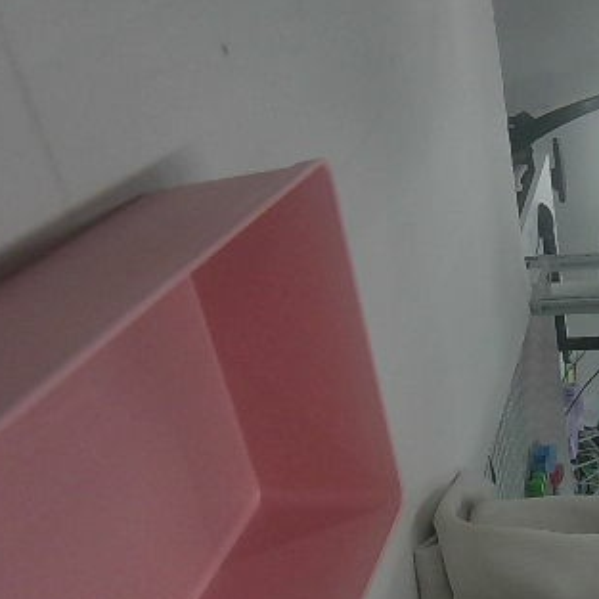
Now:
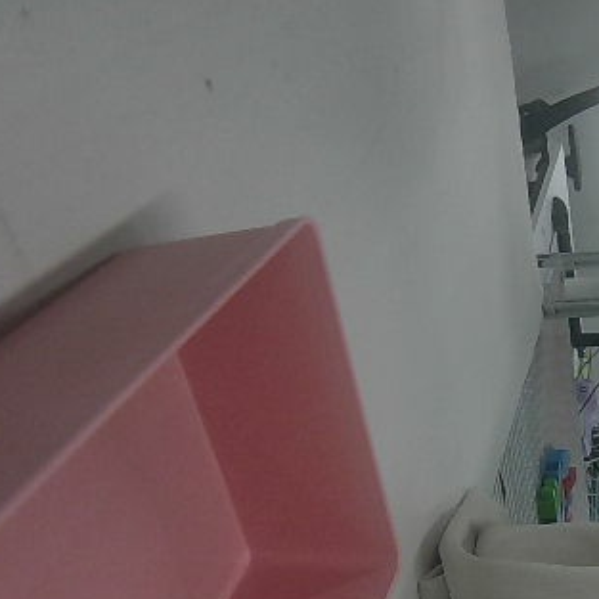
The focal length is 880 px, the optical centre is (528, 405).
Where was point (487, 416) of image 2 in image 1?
[477, 401]
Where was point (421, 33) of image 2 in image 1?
[416, 26]
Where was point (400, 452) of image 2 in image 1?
[397, 422]
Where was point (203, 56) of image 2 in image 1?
[220, 22]
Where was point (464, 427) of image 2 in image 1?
[456, 409]
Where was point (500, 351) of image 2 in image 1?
[490, 341]
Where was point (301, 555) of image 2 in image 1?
[309, 495]
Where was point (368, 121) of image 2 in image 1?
[367, 103]
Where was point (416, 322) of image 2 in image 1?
[411, 300]
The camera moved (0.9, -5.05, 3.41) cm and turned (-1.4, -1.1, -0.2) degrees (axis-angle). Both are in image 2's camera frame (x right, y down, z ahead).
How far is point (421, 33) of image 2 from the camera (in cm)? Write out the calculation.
Match in image 1: (416, 26)
Lens distortion: small
Without the rotation = (416, 26) rotated by (1.4, 1.1, 0.2) degrees = (433, 1)
Parallax in y = 1 - 33 = -32 px
Pixels from centre = 1 - 405 = -404 px
Depth = (focal length * move down - pixels from centre * move ahead) / parallax = (880 * (-5.05) - (-404) * 3.41) / (-32) = (-4444 - (-1377.64)) / (-32) = -3066.36 / (-32) = 95.8 cm
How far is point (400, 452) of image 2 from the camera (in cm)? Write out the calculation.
Match in image 1: (397, 422)
Lens distortion: small
Without the rotation = (397, 422) rotated by (1.4, 1.1, 0.2) degrees = (414, 400)
Parallax in y = 400 - 452 = -52 px
Pixels from centre = 400 - 405 = -5 px
Depth = (focal length * move down - pixels from centre * move ahead) / parallax = (880 * (-5.05) - (-5) * 3.41) / (-52) = (-4444 - (-17.05)) / (-52) = -4426.95 / (-52) = 85.1 cm
